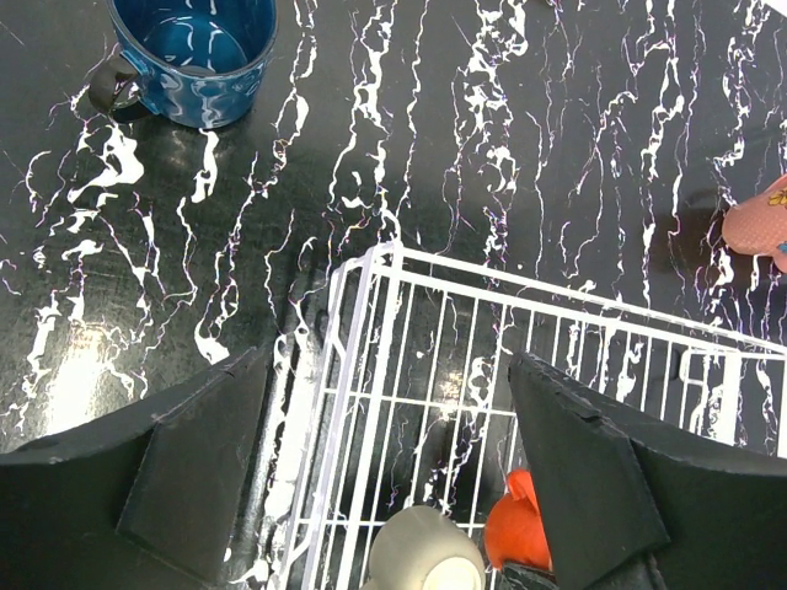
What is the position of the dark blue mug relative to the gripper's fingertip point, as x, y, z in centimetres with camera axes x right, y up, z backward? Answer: -14.0, 19.8, -18.0
